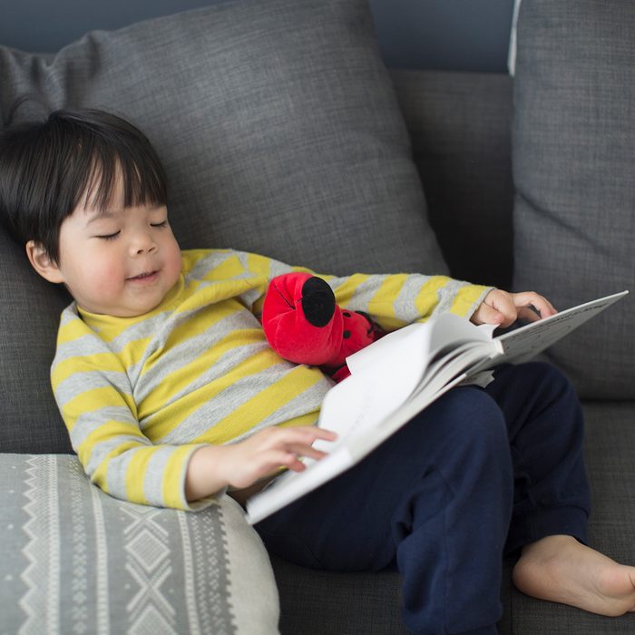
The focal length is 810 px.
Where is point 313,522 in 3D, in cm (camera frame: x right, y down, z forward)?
(-1, 26, 103)

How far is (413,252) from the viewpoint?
4.34 ft

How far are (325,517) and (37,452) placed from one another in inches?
15.4

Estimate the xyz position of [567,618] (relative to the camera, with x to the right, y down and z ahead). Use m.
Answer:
(0.31, 0.37, 1.01)

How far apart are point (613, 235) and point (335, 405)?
0.66m

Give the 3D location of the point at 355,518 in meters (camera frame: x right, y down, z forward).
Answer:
(0.05, 0.25, 1.02)

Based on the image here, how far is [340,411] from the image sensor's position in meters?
0.89

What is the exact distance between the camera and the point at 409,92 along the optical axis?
1585 millimetres

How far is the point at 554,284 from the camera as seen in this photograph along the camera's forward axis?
1.35 m

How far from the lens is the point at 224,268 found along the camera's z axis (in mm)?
1234

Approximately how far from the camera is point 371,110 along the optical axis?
53.7 inches

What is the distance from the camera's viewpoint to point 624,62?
4.35 feet

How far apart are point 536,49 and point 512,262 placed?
0.45 metres

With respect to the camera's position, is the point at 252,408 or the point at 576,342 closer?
the point at 252,408

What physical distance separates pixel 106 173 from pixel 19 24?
0.73m

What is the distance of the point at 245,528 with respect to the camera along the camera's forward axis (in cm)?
94

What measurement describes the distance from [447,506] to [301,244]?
1.73 feet

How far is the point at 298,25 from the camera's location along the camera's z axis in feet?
4.43

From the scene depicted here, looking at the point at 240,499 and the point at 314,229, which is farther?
the point at 314,229

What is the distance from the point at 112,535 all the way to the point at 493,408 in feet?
1.45
